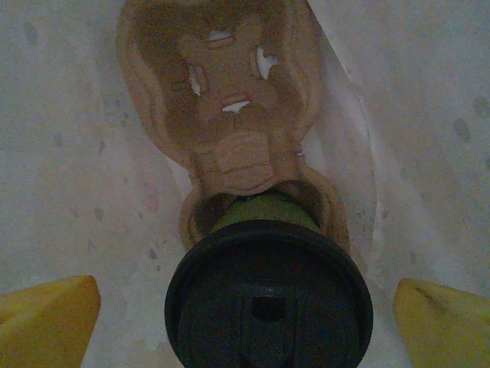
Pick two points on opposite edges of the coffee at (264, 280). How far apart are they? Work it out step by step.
Actual size ≈ 7.9 cm
Edges: (171, 280), (363, 280)
Size in the image = 363 - 171 = 192 px
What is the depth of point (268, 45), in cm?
18.9
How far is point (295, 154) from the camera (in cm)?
18.0
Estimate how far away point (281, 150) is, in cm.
18.0
